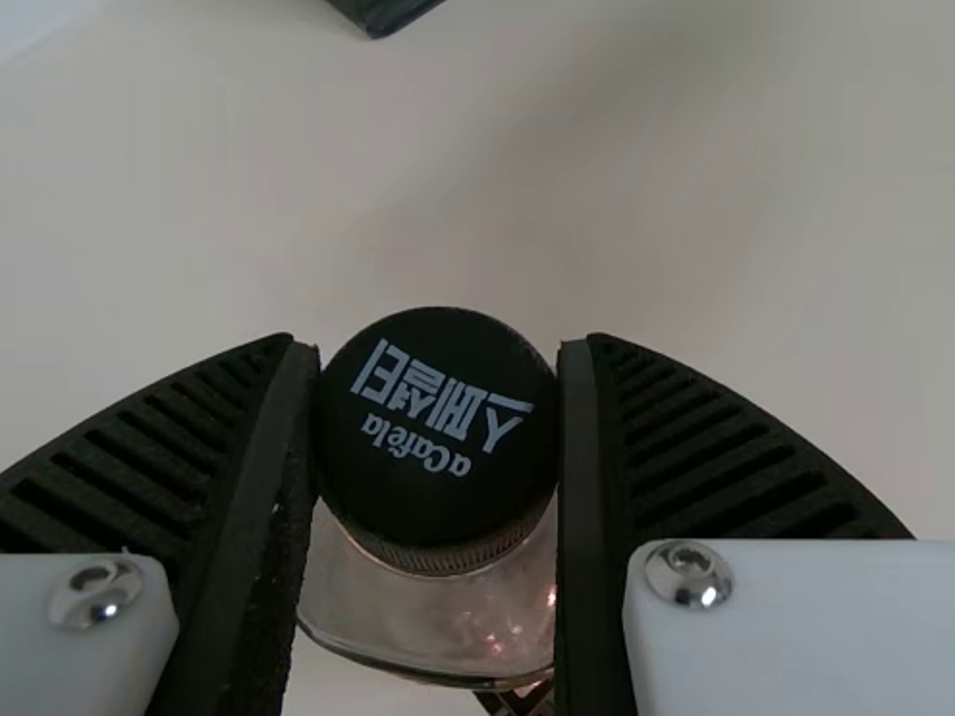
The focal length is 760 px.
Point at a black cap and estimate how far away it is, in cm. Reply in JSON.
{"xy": [435, 462], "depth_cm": 11.1}
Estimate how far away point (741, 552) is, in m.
0.071
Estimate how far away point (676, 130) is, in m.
0.375
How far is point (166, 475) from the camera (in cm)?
9.0
